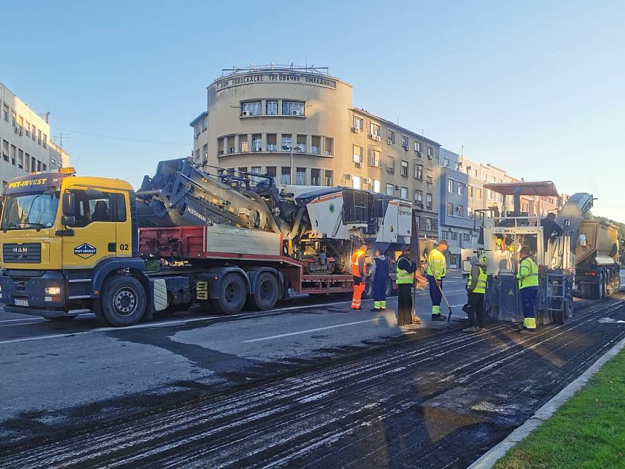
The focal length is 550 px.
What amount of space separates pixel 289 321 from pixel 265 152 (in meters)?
31.5

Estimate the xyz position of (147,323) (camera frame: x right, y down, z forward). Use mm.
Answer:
(-3397, 1832, 11308)

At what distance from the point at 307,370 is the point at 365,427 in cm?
229

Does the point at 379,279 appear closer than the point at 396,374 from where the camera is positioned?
No

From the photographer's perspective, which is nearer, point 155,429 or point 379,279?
point 155,429

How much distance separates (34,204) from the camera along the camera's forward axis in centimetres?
1009

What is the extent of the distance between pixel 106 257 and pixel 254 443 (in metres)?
7.01

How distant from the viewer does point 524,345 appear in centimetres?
947

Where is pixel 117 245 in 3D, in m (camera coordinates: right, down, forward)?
(-3.80, 0.21, 10.68)

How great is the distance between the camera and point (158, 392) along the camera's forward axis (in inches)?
237

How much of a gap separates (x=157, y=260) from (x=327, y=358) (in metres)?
6.48

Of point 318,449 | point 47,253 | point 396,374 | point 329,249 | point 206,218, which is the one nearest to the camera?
point 318,449

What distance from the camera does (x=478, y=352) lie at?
8.76 m

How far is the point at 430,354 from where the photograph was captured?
8.48 meters

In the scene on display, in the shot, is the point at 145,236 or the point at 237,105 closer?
the point at 145,236

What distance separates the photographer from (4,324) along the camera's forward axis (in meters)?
10.8

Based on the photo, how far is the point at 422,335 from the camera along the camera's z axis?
34.1 ft

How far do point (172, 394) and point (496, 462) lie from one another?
3.46 meters

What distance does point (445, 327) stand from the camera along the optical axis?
453 inches

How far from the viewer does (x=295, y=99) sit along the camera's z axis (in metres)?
42.3

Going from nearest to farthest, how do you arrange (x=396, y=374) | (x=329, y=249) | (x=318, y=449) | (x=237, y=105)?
(x=318, y=449), (x=396, y=374), (x=329, y=249), (x=237, y=105)

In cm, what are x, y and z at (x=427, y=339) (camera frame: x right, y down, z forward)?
(206, 189, 989)

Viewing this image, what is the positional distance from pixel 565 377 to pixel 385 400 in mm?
2833
